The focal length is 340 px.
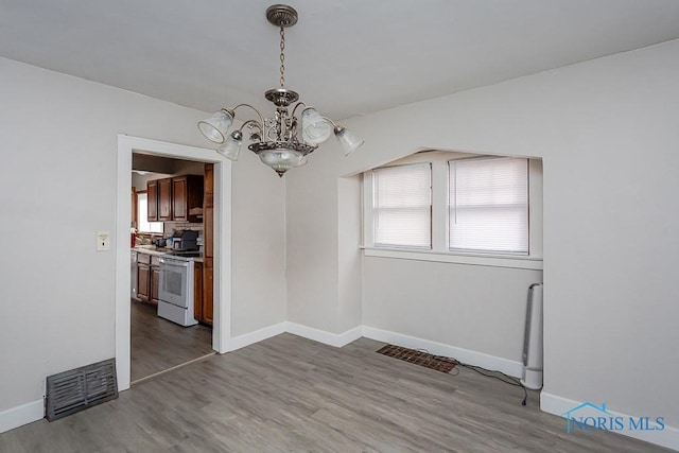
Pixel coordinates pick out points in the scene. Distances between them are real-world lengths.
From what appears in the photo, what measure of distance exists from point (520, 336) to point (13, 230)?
4236 millimetres

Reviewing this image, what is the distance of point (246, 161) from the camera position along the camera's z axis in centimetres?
397

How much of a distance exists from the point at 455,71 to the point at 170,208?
4929mm

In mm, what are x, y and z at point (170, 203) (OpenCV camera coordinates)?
(-2853, -394, 5703)

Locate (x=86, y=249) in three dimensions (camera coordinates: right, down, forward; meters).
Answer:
(-2.08, 0.19, 2.78)

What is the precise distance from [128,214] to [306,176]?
1993mm

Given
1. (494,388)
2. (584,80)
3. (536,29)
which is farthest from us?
(494,388)

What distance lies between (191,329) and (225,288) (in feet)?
4.34

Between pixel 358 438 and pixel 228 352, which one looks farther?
pixel 228 352

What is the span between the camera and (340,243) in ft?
13.0

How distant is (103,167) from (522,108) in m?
3.52

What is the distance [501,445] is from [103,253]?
3.35 metres

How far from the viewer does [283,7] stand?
1.80m

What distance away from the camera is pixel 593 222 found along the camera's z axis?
8.08 feet

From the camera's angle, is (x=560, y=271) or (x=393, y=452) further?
(x=560, y=271)

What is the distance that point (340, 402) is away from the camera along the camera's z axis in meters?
2.75

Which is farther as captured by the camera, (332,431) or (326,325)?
(326,325)

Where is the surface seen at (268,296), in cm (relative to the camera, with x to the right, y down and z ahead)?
(-89, 88, 425)

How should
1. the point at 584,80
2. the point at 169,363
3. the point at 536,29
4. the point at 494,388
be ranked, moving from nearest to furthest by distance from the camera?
the point at 536,29 → the point at 584,80 → the point at 494,388 → the point at 169,363

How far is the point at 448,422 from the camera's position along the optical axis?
248 centimetres

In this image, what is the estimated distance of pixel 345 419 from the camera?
8.28ft

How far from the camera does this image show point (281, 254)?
14.5 ft

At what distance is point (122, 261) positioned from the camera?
2965 millimetres
